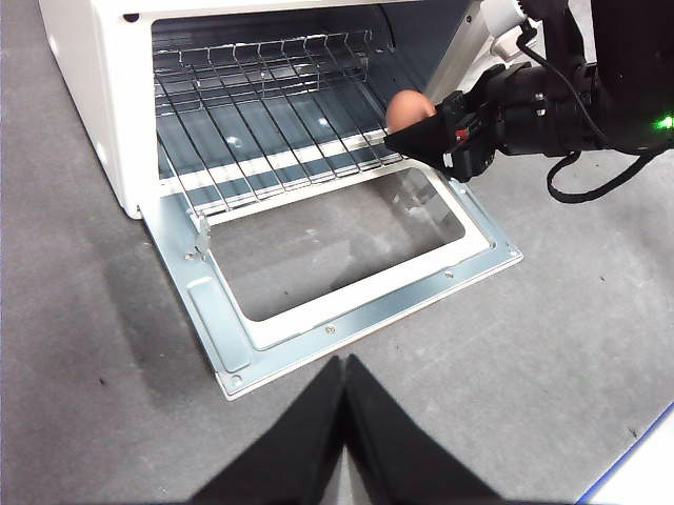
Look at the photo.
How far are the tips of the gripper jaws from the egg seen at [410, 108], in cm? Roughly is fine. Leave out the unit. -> 34
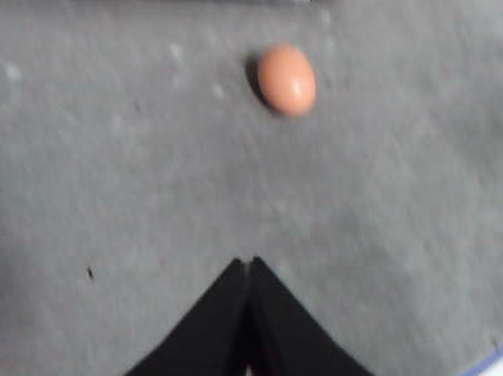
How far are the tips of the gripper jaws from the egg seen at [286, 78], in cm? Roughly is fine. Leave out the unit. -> 33
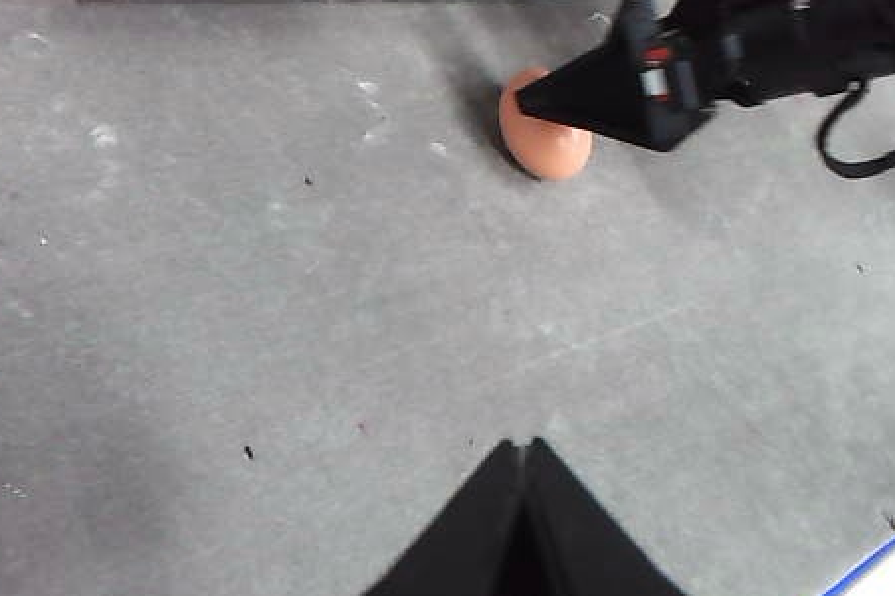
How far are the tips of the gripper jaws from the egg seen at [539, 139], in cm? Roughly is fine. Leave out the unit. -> 32
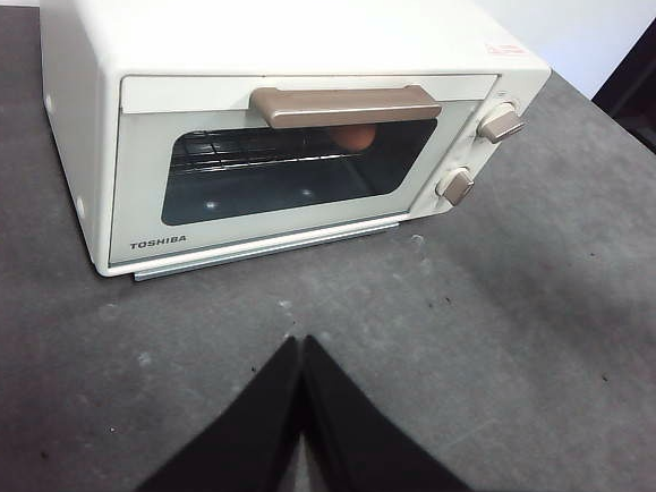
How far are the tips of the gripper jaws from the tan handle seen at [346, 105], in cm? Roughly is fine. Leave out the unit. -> 22
